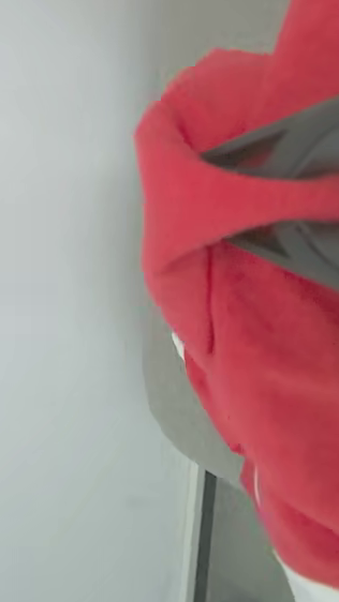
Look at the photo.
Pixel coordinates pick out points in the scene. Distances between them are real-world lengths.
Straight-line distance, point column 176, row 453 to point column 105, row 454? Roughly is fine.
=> Between point column 176, row 453 and point column 105, row 454, the distance is 12 centimeters.
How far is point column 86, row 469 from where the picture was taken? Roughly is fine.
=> The estimated depth of point column 86, row 469 from the camera is 64 centimeters.
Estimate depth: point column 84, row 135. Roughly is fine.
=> Along the camera's viewing axis, point column 84, row 135 is 57 centimeters out.
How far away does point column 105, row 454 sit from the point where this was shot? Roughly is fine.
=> By my estimate, point column 105, row 454 is 66 centimeters from the camera.
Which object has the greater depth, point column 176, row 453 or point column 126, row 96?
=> Between point column 176, row 453 and point column 126, row 96, the object deeper in the scene is point column 176, row 453.
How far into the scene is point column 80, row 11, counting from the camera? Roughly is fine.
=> The camera depth at point column 80, row 11 is 54 centimeters.
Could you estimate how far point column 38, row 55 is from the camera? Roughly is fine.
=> Relative to the camera, point column 38, row 55 sits at a depth of 52 centimeters.
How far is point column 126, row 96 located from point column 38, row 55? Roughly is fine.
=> Measured in 3D, the distance from point column 126, row 96 to point column 38, row 55 is 12 centimeters.
